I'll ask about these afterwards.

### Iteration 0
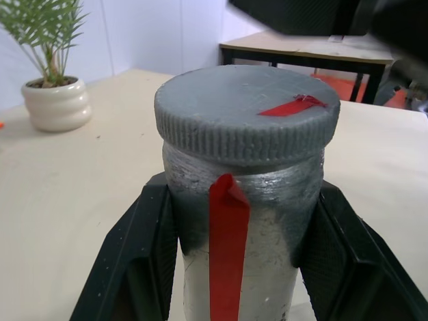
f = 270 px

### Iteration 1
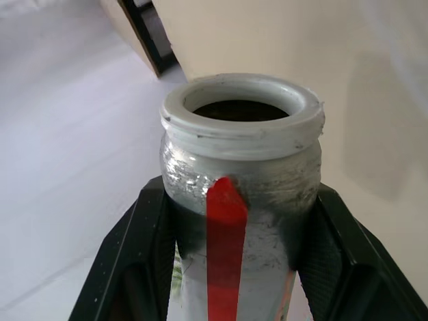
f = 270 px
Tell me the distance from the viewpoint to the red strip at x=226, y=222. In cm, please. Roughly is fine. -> approx. 6 cm
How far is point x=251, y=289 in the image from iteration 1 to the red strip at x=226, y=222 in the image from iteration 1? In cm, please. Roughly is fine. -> approx. 3 cm
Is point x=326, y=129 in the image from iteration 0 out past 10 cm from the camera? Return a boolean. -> false
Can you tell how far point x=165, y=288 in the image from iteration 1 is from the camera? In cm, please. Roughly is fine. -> approx. 7 cm
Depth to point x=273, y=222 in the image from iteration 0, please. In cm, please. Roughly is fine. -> approx. 7 cm
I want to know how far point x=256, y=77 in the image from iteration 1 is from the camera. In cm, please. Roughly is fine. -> approx. 8 cm
